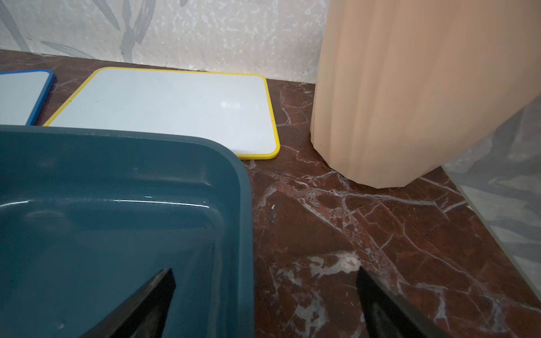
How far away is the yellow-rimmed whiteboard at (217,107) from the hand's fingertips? Looks like 26.6 centimeters.
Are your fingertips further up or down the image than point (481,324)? In the image, the fingertips appear further up.
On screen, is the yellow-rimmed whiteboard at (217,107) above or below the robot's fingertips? The yellow-rimmed whiteboard at (217,107) appears above the robot's fingertips in the frame.
